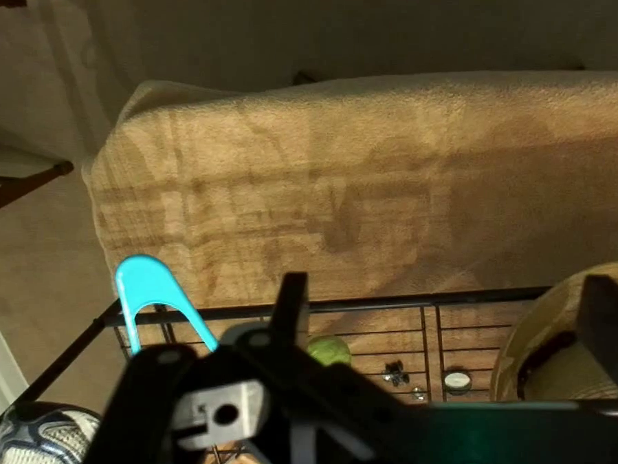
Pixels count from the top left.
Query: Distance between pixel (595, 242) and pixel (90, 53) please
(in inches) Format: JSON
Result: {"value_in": 54.5}
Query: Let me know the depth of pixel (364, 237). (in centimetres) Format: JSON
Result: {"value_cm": 68.7}
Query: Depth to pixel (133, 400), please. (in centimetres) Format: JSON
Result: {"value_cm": 9.7}
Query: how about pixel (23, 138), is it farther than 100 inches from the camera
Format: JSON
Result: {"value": false}
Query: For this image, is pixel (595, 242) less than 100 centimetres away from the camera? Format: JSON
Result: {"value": true}
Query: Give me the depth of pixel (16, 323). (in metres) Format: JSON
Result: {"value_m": 1.974}
